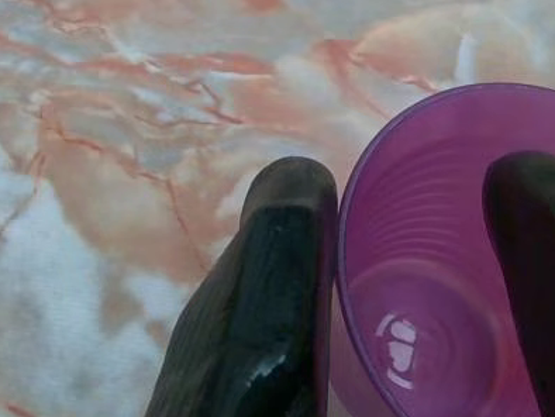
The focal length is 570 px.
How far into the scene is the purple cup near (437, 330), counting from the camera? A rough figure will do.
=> 0.16 meters.
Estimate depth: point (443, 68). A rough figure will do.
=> 0.21 meters.
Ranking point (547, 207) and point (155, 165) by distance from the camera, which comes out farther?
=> Point (155, 165).
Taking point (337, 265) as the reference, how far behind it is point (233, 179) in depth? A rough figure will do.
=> 0.10 meters.
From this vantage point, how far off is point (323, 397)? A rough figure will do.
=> 0.07 meters.
